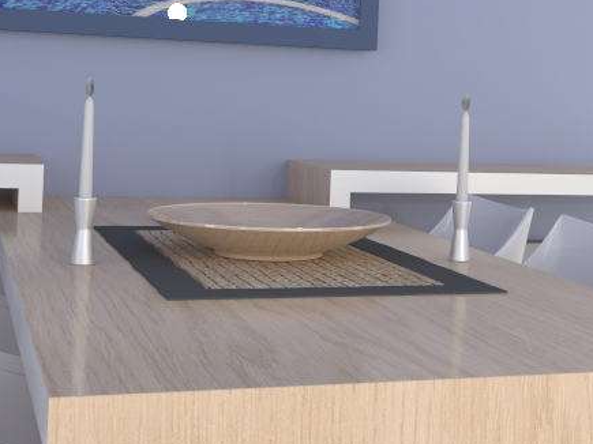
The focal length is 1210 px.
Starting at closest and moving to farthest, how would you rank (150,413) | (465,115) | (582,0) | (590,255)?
1. (150,413)
2. (465,115)
3. (590,255)
4. (582,0)

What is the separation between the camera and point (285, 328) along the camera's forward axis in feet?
5.72

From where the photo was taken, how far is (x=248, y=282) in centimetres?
213

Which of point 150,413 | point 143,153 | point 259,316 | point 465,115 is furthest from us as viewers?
point 143,153

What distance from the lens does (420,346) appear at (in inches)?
64.8

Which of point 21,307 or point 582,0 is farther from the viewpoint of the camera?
point 582,0

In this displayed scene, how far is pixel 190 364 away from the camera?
1.51 metres

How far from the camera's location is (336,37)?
147 inches

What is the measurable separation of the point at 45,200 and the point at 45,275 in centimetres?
135

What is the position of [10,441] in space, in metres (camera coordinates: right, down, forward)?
(-0.43, 0.33, 1.94)

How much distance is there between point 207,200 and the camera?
3.64 m

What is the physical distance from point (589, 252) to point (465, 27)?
4.54 feet

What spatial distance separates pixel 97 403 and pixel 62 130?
235 centimetres

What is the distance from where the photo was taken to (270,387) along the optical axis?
141cm

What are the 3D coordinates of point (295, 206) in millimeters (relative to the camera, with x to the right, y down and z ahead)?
(-2, -36, 2721)

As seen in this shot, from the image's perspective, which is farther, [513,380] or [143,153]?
[143,153]

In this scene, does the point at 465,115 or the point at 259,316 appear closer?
the point at 259,316

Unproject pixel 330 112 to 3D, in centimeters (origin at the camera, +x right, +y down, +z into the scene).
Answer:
(11, -35, 382)

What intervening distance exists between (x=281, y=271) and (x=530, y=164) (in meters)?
1.96

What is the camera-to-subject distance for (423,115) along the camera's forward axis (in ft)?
12.8

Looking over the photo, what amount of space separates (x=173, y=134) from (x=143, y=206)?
37cm

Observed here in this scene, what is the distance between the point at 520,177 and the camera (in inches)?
139

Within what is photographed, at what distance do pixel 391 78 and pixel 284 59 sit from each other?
36 centimetres
